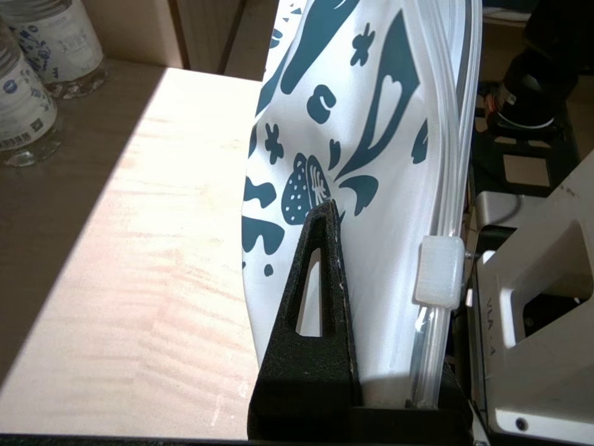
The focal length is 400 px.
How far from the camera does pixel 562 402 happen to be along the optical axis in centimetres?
33.2

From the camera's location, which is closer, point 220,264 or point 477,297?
point 220,264

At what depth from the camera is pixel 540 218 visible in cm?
34.5

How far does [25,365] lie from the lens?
256mm

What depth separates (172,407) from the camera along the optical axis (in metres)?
0.247

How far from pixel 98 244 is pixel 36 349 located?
0.081 metres

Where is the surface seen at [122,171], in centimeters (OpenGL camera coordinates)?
(-14.6, 4.2, -33.8)

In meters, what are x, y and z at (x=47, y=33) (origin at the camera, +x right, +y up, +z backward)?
(-0.197, 0.150, -0.321)

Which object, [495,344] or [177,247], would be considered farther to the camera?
[495,344]

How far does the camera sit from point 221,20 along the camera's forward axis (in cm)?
148.2

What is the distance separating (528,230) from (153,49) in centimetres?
39.6

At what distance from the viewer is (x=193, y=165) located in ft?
1.131

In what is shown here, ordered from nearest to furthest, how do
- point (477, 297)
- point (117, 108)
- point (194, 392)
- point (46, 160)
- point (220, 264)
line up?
1. point (194, 392)
2. point (220, 264)
3. point (46, 160)
4. point (117, 108)
5. point (477, 297)

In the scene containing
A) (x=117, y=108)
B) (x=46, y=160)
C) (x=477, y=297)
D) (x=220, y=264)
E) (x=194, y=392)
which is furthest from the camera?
(x=477, y=297)

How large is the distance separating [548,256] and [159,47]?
0.403 m

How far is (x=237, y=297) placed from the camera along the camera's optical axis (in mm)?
286

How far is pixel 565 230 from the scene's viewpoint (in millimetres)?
304

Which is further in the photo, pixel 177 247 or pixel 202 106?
pixel 202 106

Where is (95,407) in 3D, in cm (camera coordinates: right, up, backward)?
(-12.3, -11.3, -24.4)

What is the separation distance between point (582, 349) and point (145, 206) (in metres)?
0.335

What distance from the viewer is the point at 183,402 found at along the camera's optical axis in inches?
9.77

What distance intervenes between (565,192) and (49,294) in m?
0.393

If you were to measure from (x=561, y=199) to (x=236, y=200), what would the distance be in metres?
0.261
